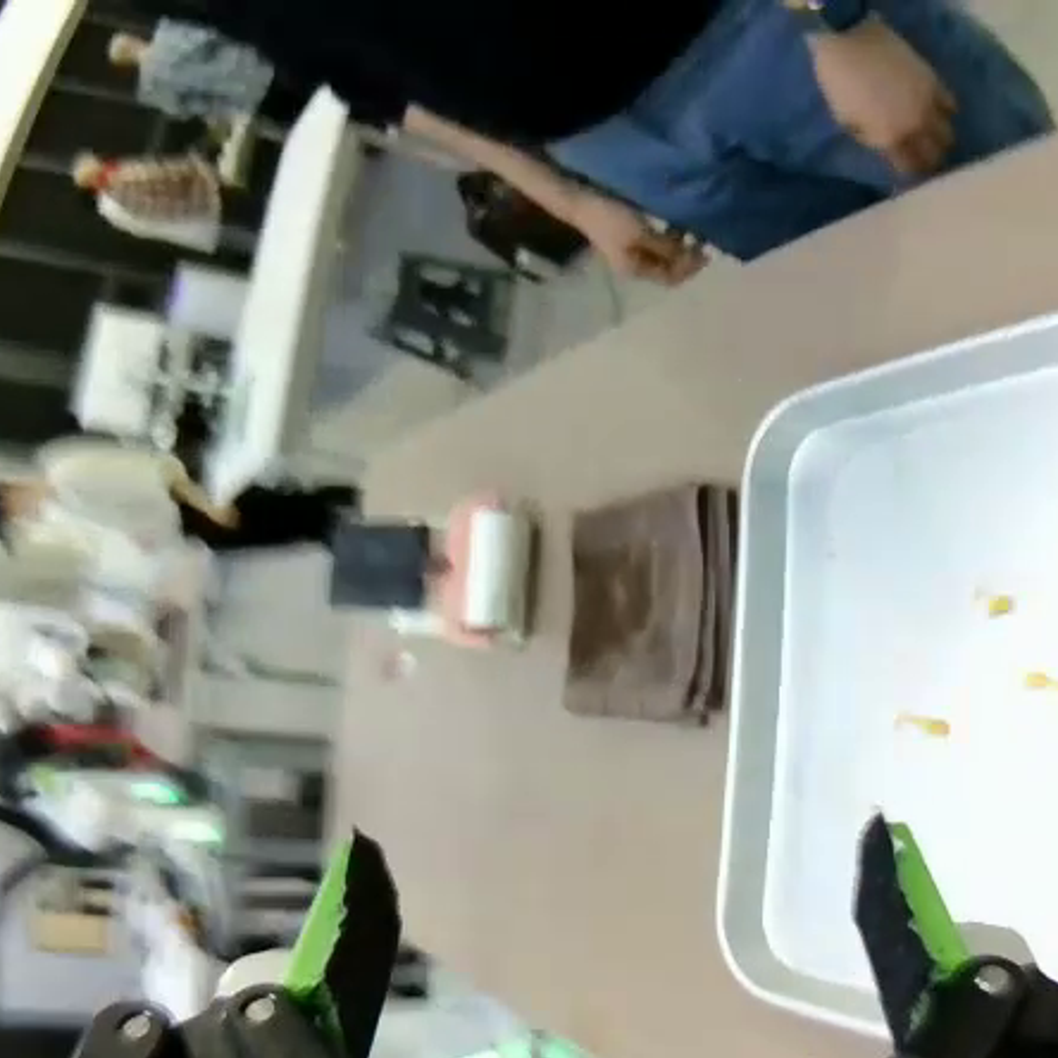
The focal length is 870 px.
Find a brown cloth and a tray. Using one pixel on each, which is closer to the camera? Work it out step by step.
Brown cloth: at (649, 644), depth: about 61.4 cm
Tray: at (994, 523), depth: about 40.8 cm
Comparison: 40.8 < 61.4
Answer: tray
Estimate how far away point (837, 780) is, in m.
0.469
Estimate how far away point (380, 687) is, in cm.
102.5
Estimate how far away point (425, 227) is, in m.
3.391
